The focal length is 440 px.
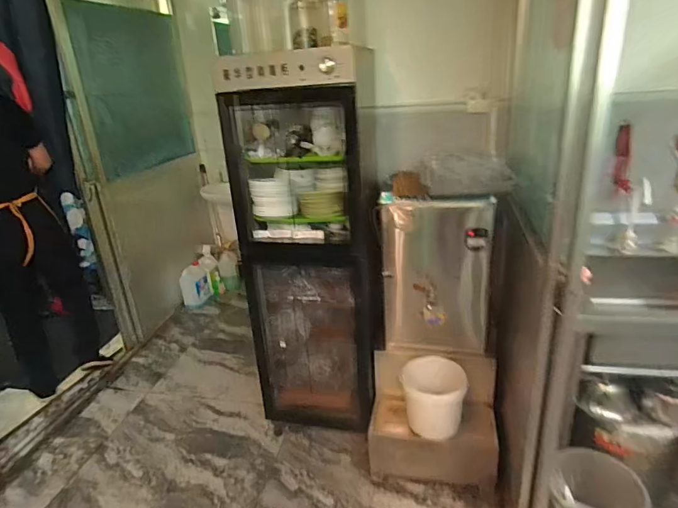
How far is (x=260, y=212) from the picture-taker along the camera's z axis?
168.5 cm

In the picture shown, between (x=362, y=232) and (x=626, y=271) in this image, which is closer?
(x=362, y=232)

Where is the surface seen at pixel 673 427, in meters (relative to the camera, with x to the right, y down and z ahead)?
(1.104, 0.571, 1.466)

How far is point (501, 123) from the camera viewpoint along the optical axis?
167.5 cm

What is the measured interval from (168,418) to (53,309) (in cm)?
88.4

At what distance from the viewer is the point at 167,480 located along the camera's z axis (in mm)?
1811

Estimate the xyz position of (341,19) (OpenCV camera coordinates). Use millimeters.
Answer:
(7, -708, 1340)

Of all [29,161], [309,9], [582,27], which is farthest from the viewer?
[29,161]

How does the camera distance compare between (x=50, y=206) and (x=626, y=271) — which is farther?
(x=50, y=206)

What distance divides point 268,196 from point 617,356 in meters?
1.58

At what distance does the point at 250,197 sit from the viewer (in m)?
1.66

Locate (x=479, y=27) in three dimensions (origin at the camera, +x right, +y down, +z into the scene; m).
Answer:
(0.501, -0.808, 1.585)

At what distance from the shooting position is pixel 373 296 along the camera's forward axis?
1735 millimetres

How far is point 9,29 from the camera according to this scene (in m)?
1.89

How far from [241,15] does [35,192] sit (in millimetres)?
1420

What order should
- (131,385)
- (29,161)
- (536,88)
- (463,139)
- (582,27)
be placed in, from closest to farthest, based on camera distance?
(582,27) → (536,88) → (463,139) → (29,161) → (131,385)

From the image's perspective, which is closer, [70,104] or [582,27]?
[582,27]

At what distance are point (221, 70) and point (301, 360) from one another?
118.2 cm

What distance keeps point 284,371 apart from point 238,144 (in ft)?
3.34

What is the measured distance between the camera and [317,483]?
1.73 metres

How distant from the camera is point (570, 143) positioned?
93.6 centimetres

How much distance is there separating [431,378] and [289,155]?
92.3 cm

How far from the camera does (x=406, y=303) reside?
2030 mm
